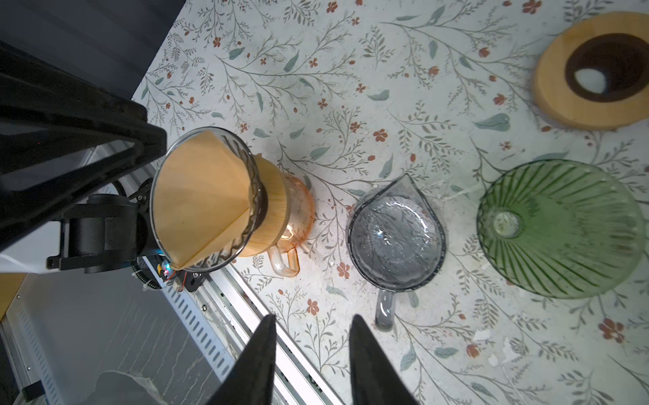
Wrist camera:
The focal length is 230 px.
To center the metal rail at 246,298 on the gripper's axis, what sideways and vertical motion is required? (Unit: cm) Move 9.7cm left and 19.2cm down.
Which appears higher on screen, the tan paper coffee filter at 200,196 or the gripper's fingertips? In the camera image, the tan paper coffee filter at 200,196 appears higher than the gripper's fingertips.
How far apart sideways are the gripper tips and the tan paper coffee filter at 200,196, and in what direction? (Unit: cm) Just about 10.5cm left.
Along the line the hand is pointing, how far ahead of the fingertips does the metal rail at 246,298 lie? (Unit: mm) 180mm or so.
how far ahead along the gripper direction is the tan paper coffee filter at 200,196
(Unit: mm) 135mm ahead.
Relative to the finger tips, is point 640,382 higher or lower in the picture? Point 640,382 is lower in the picture.
